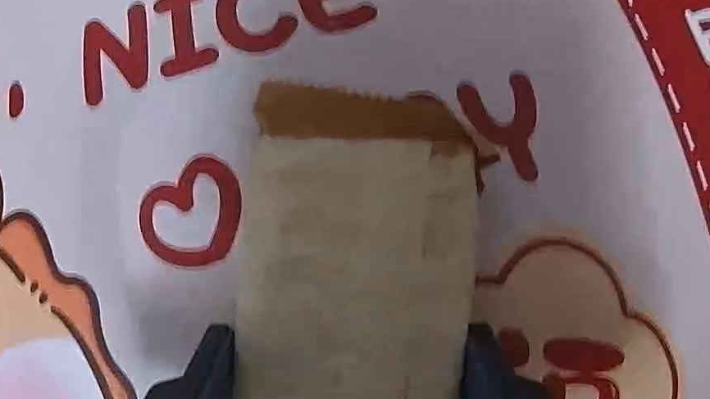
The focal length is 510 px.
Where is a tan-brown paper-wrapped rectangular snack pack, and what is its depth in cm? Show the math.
Pixel: (359, 192)
Opposite edges: (236, 327), (462, 349)
Span in the image = √((462 − 236)² + (349 − 327)²) = 227 px
Actual span ≈ 5.2 cm
Depth = focal length × actual span ÷ span in the image = 510 × 5.2 ÷ 227 = 11.7 cm
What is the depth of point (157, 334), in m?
0.125
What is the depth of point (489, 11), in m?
0.139
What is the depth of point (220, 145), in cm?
13.3
